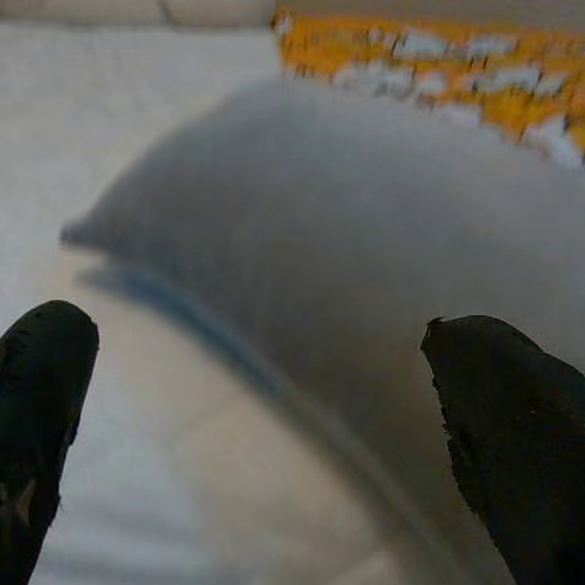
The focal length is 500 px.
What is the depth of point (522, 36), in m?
1.079
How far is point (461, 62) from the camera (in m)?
0.915
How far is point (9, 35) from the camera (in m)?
1.020
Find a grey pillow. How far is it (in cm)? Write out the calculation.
Position in the image: (330, 221)
Edge pixels: (298, 393), (503, 142)
Size in the image = √((503 - 298)² + (393 - 142)²) = 324 px
Actual size ≈ 17.5 cm
Depth = focal length · actual size / size in the image = 500 · 17.5 / 324 = 27.0 cm
